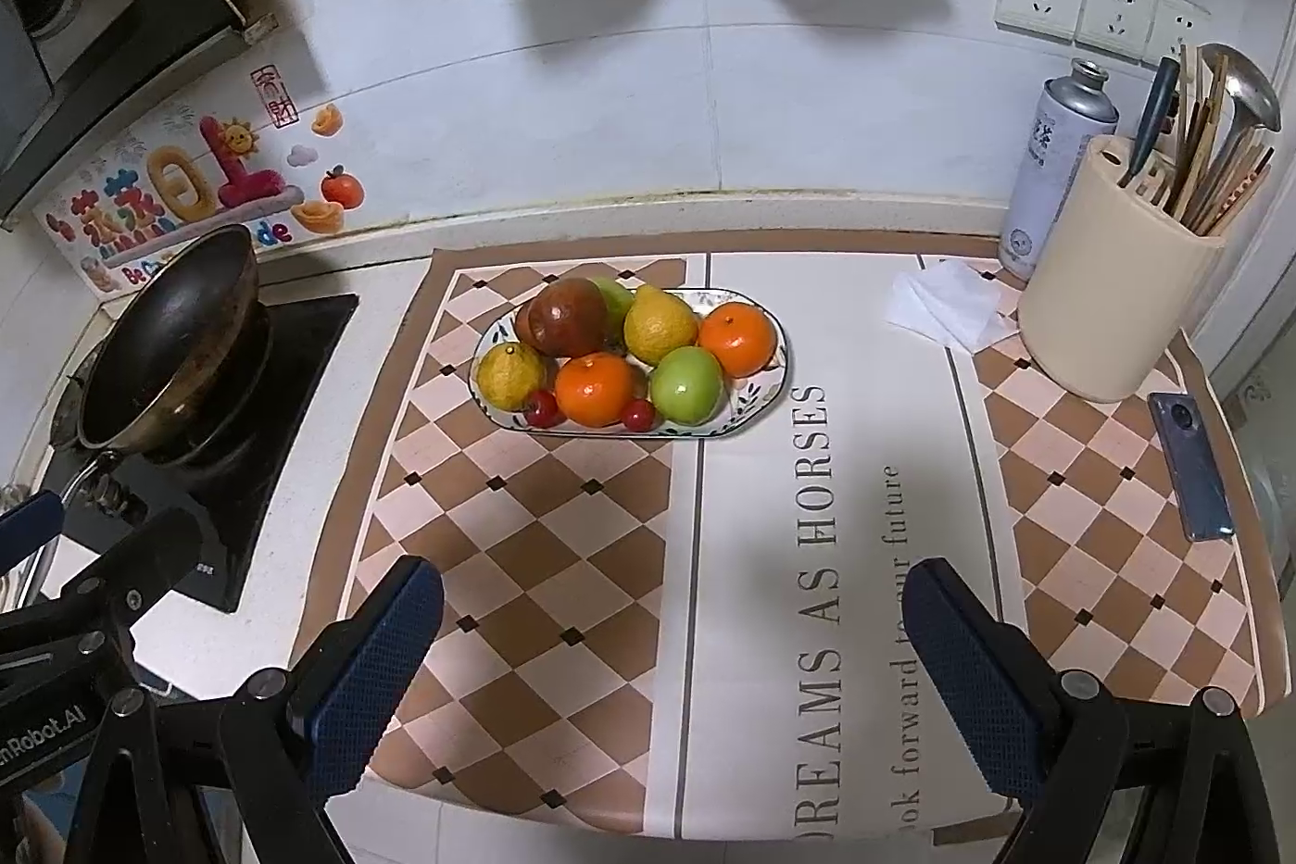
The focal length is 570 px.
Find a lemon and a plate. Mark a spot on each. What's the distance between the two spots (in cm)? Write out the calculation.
Lemon: at (512, 369), depth ~ 45.3 cm
Plate: at (748, 394), depth ~ 47.0 cm
Difference in the image plane ~ 19.4 cm
Depth difference = 47.0 - 45.3 = 1.7 cm
Straight-line distance = sqrt(difference in the image plane**2 + depth difference**2) = sqrt(19.4**2 + 1.7**2) = 19.5 cm
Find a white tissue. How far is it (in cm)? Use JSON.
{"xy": [944, 299], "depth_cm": 50.4}
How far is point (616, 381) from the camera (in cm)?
44.2
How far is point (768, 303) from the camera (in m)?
0.545
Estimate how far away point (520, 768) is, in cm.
32.6
